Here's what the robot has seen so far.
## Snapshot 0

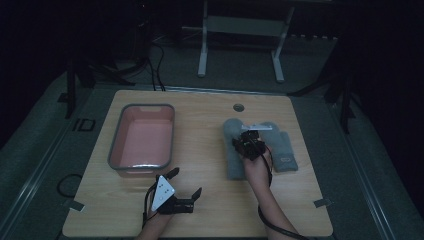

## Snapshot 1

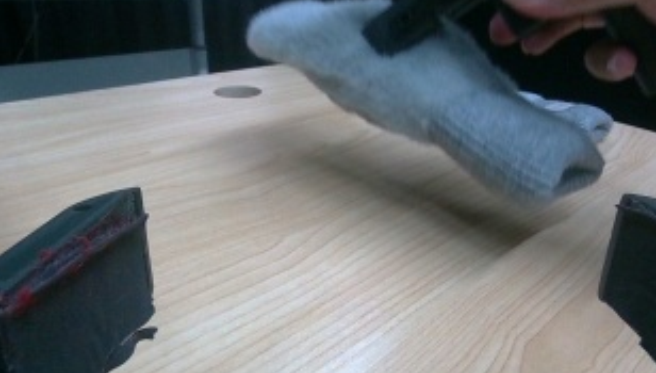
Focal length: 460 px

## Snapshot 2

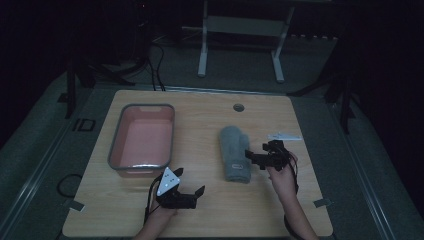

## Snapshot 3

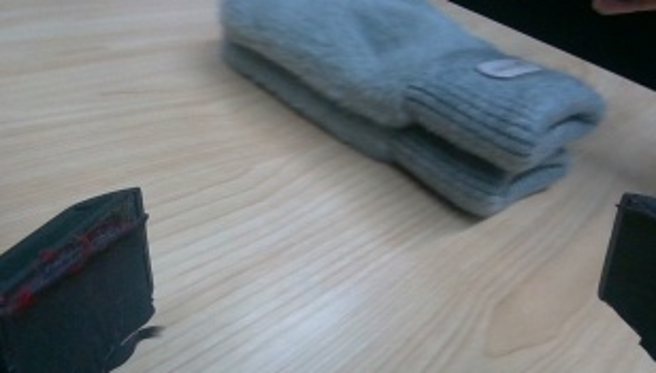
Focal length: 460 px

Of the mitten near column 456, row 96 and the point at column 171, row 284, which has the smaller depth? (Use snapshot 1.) point at column 171, row 284
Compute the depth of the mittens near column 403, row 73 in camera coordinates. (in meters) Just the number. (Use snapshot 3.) 0.218
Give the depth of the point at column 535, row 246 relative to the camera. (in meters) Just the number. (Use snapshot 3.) 0.209
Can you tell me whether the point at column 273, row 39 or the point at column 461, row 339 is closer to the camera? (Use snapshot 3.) point at column 461, row 339
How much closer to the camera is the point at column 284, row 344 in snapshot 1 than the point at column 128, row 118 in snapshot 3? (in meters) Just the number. 0.061
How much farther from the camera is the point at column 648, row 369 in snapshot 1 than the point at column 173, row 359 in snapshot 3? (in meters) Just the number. 0.032
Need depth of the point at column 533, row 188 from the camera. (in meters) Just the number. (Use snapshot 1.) 0.216
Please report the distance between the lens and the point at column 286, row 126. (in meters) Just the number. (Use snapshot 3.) 0.256
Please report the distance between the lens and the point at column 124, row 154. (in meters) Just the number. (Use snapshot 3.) 0.212
